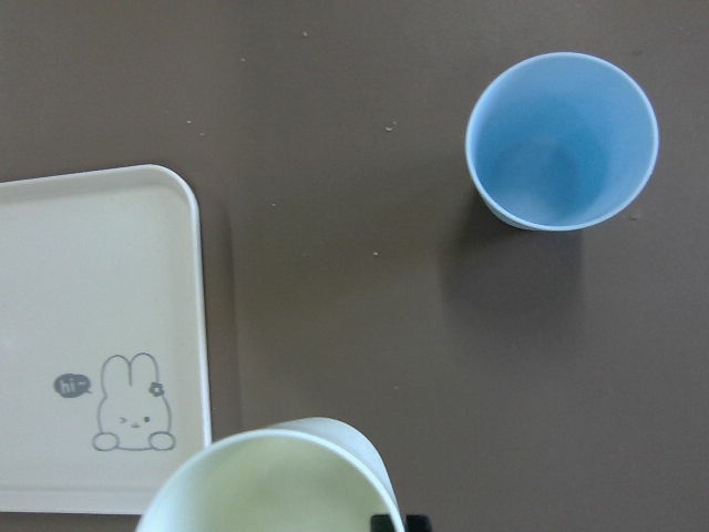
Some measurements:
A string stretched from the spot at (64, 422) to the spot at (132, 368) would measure 2.5 in.
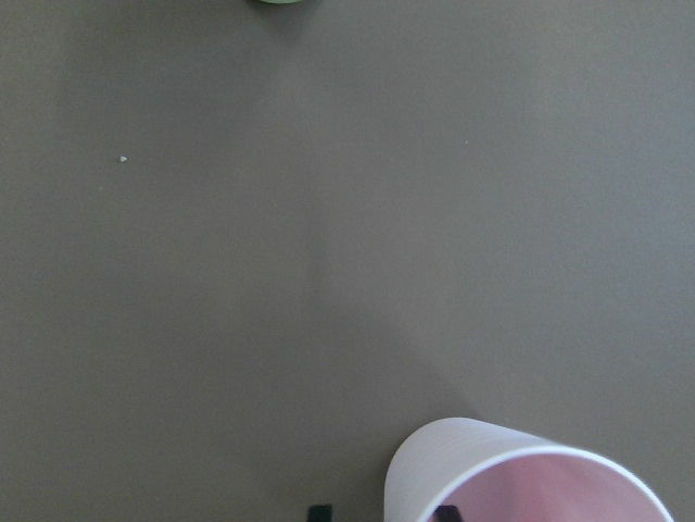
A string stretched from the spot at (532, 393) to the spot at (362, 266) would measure 3.5 in.
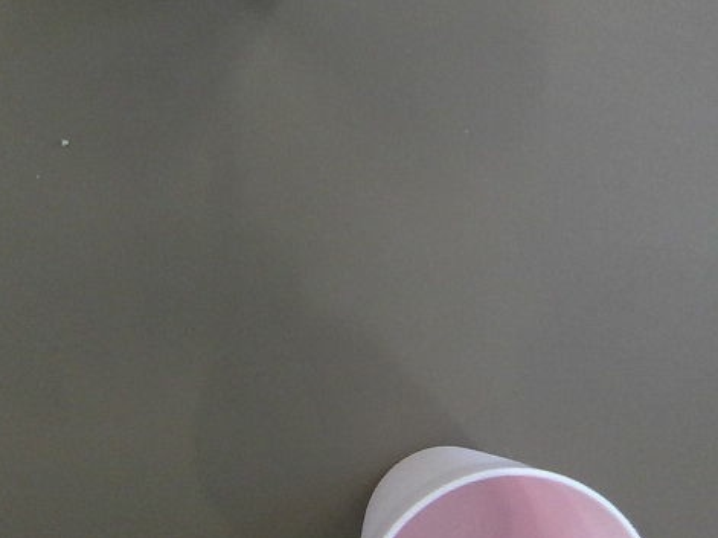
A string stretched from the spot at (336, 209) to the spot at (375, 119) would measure 1.4 in.
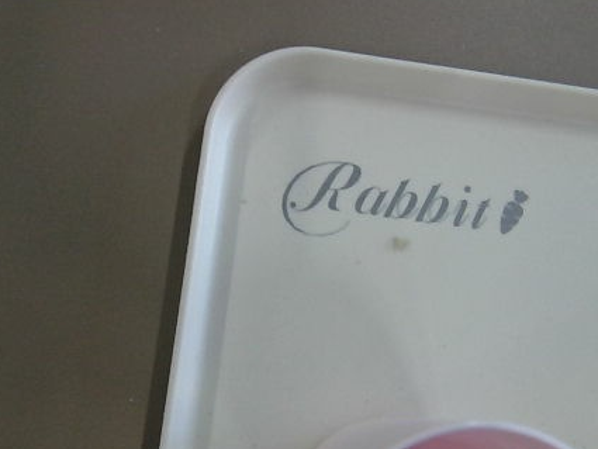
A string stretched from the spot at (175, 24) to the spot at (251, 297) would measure 4.0 in.
